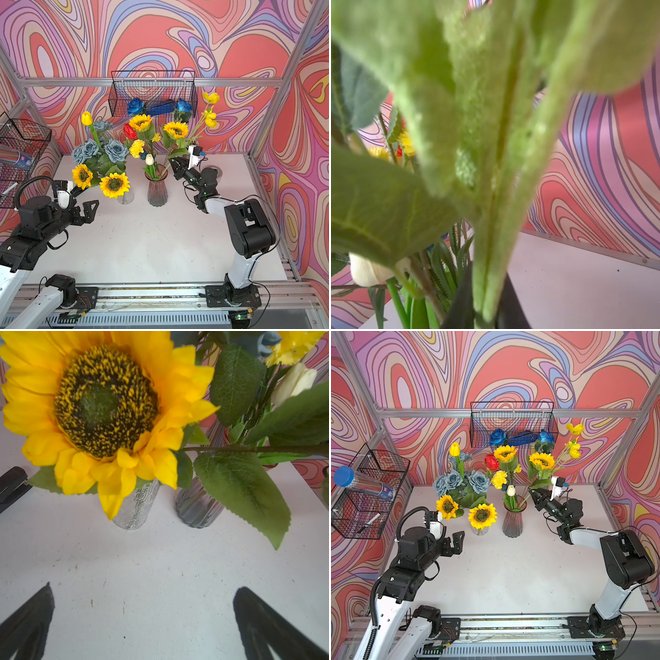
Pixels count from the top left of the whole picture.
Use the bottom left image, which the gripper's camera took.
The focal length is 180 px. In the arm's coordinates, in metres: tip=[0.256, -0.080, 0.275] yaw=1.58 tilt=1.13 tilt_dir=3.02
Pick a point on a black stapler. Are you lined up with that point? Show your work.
Black stapler: at (1, 493)
Spot straight below the gripper: (99, 626)
Gap right in the picture ≈ -0.204 m
Gap up in the picture ≈ 0.185 m
Picture right, in the arm's axes = (cos(yaw), sin(yaw)) = (cos(1.58), sin(1.58)) = (-0.009, 1.000)
Picture up, in the arm's axes = (-sin(yaw), cos(yaw)) = (-1.000, -0.009)
Move = gap right · picture right + gap up · picture up = -0.204 · (-0.009, 1.000) + 0.185 · (-1.000, -0.009) = (-0.183, -0.206) m
Goal = tip + move = (0.256, -0.080) + (-0.183, -0.206) = (0.073, -0.286) m
Length of the move = √((-0.183)² + (-0.206)²) = 0.276 m
Lined up (within 0.02 m)? 0.276 ≥ 0.02, so no
